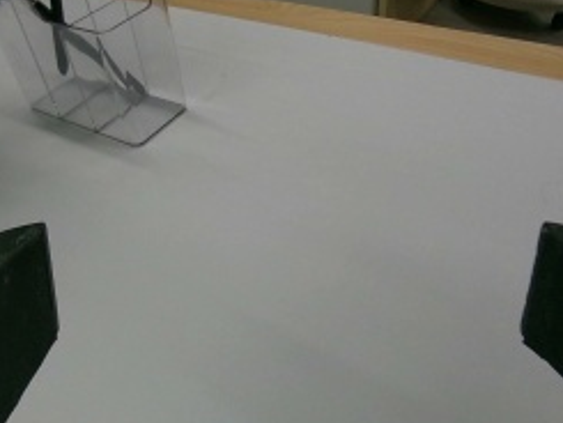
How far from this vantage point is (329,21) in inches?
20.23

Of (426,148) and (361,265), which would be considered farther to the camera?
(426,148)

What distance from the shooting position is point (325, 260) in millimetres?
263

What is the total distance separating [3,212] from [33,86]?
0.114 metres

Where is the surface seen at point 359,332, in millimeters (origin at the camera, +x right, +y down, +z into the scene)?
(35, 55, 232)

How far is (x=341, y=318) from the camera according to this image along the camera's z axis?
23.8 centimetres

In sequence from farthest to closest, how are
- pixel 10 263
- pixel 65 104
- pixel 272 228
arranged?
pixel 65 104 → pixel 272 228 → pixel 10 263

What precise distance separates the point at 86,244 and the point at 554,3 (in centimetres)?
180.0

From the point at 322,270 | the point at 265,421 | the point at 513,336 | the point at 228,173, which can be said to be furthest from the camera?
the point at 228,173

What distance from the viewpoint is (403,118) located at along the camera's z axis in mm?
351

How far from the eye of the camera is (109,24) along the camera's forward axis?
344mm

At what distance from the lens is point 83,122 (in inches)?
13.98

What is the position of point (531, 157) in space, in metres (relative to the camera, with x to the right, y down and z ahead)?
(0.151, -0.033, 0.314)

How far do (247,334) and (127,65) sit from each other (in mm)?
188

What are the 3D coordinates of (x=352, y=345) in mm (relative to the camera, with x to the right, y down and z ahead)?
(31, 60, 227)

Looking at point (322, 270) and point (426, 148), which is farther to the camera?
point (426, 148)

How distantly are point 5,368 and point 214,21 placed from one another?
468 millimetres

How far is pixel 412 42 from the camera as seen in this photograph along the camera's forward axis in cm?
46.8

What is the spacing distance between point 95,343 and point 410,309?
150 millimetres

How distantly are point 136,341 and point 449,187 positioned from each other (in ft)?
0.637

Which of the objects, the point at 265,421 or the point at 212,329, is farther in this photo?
the point at 212,329

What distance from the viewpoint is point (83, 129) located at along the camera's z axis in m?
0.364

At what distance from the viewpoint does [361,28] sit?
49.7cm
